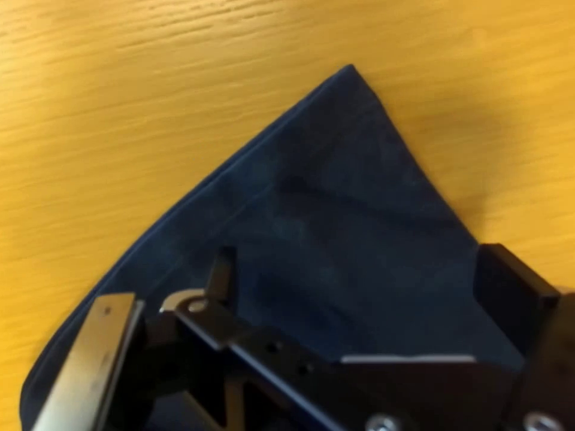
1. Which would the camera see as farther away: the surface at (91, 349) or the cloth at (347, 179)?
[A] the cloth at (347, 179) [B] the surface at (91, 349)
[A]
